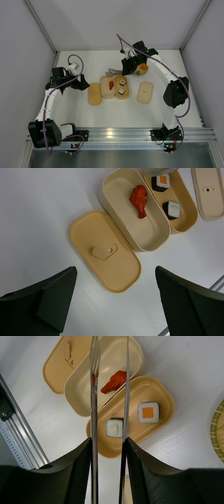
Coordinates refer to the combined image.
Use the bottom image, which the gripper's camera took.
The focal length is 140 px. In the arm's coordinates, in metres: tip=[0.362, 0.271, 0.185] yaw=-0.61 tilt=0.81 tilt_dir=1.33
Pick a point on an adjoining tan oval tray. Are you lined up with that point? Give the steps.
Adjoining tan oval tray: pixel (163, 397)
Going straight down, the gripper lands at: (135, 421)
Offset right in the image ≈ 0.054 m
Offset up in the image ≈ 0.051 m
Image right, in the arm's axes = (cos(yaw), sin(yaw)) = (cos(-0.61), sin(-0.61)) = (0.820, -0.573)
Image up, in the arm's axes = (-sin(yaw), cos(yaw)) = (0.573, 0.820)
Move = offset right * image right + offset up * image up = 0.054 * (0.820, -0.573) + 0.051 * (0.573, 0.820) = (0.074, 0.011) m
Target = tip + move = (0.362, 0.271) + (0.074, 0.011) = (0.436, 0.282) m
Distance to move = sqrt(0.074^2 + 0.011^2) = 0.075 m
Lined up (within 0.02 m)? 0.075 >= 0.02, so no
